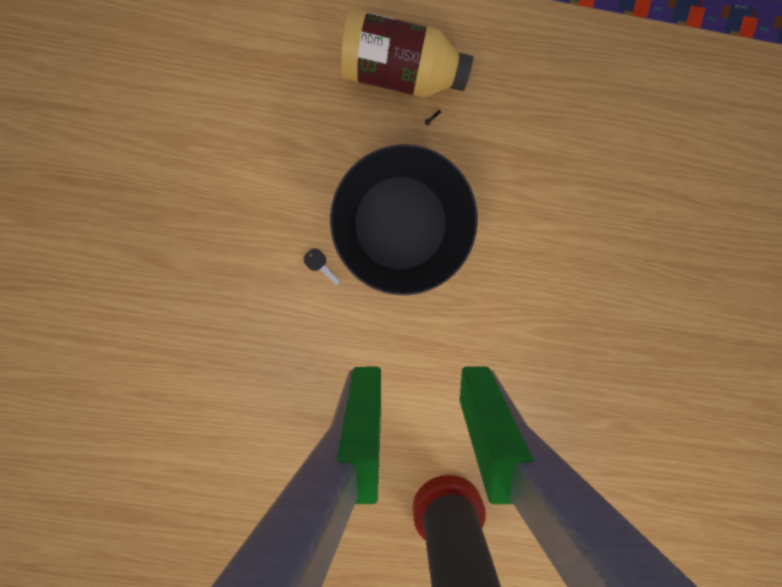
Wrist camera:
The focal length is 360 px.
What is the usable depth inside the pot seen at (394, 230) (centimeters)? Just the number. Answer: 7.3
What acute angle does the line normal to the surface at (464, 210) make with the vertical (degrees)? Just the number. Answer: 79
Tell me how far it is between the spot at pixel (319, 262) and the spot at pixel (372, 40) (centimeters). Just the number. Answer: 21.5
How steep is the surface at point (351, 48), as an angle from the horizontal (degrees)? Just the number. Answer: 27
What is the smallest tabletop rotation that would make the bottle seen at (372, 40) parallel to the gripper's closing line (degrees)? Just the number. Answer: 12
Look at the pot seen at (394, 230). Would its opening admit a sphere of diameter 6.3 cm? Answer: Yes
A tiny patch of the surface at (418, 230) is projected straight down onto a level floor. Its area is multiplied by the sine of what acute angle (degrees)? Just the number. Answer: 90
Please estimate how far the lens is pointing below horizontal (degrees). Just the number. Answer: 80
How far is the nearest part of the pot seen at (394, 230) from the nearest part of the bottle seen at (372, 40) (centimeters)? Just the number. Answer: 6.4
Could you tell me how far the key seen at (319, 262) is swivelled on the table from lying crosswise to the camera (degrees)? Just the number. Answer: 48
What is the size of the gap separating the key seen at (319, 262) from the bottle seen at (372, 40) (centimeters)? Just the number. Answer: 17.1
